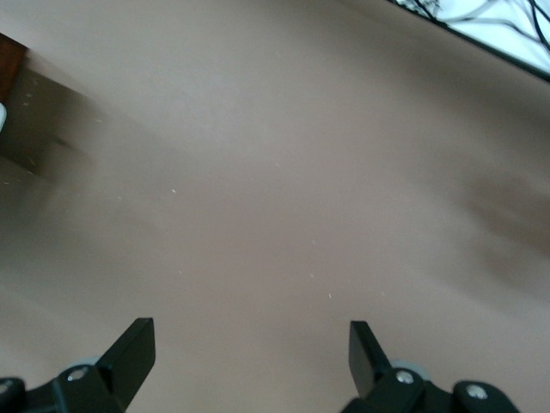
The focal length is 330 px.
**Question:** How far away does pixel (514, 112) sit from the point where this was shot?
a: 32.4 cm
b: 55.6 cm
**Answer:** b

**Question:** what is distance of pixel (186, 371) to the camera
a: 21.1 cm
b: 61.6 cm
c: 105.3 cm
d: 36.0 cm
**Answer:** b

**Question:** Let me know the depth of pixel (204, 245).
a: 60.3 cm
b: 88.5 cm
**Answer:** a

